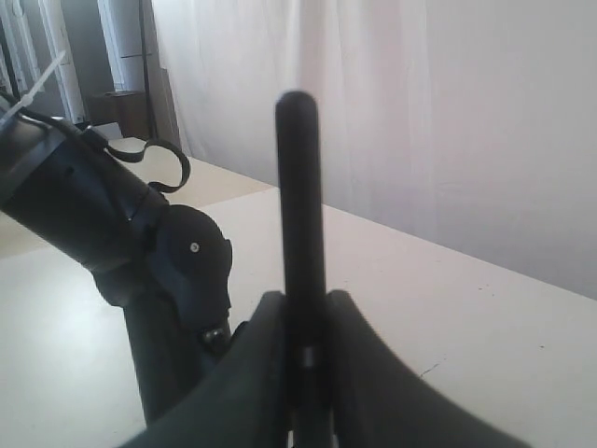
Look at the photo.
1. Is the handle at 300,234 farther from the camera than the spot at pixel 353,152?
No
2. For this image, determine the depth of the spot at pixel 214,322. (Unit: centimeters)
Roughly 31.9 centimeters
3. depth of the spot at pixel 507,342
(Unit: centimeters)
Roughly 53.0 centimeters
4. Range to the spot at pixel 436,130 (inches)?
Roughly 34.0 inches
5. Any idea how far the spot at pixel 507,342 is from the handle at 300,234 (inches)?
Roughly 20.4 inches
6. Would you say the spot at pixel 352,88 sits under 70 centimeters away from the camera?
No
